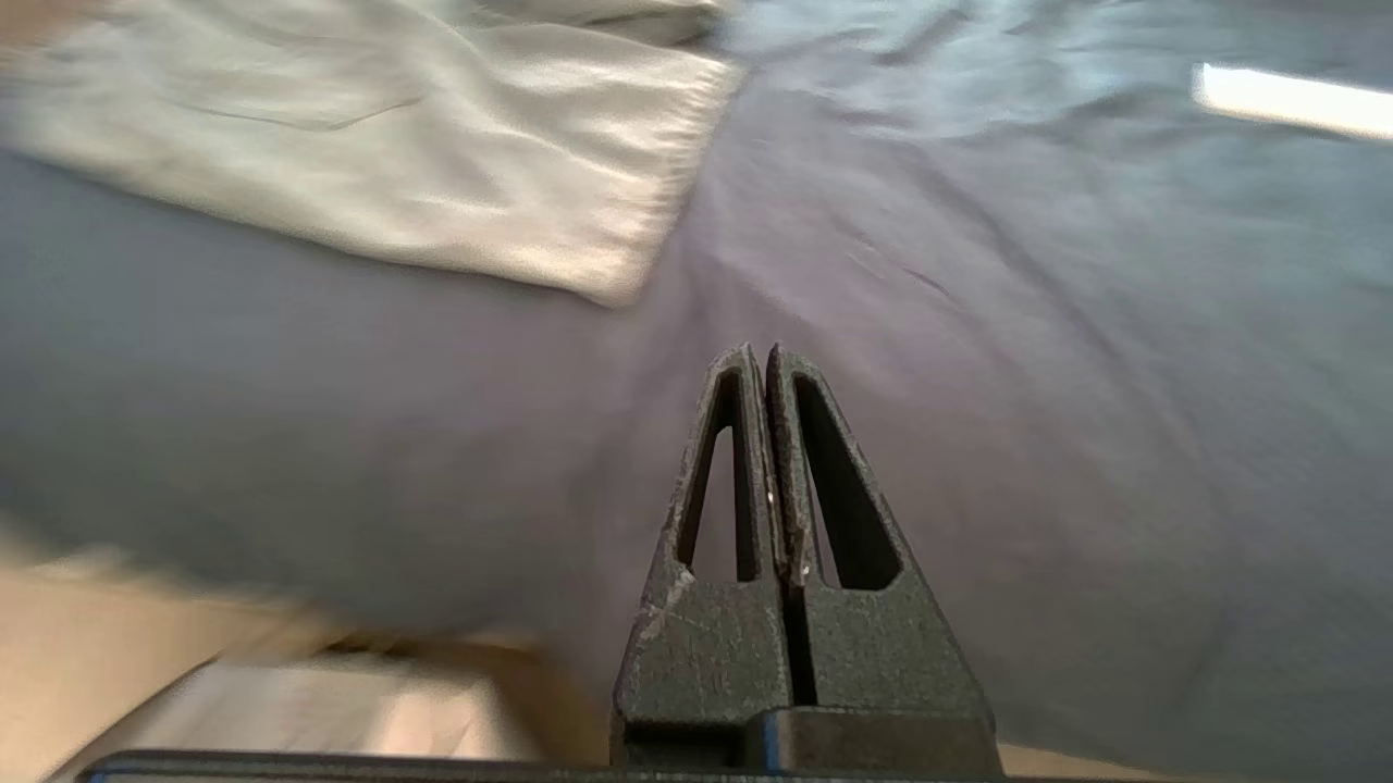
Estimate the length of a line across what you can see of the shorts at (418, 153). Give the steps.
True span ≈ 47.7 cm
Opposite edges: (26, 153), (700, 153)
Apparent span = 700 - 26 = 674 px
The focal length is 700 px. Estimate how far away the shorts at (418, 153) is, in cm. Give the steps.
Depth = focal length · true span / apparent span = 700 · 47.7 / 674 = 49.5 cm
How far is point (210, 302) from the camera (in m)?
0.408
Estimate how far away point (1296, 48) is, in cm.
50.3
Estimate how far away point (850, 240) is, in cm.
39.8
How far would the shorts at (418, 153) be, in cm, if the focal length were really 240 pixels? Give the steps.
Depth = focal length · true span / apparent span = 240 · 47.7 / 674 = 17.0 cm
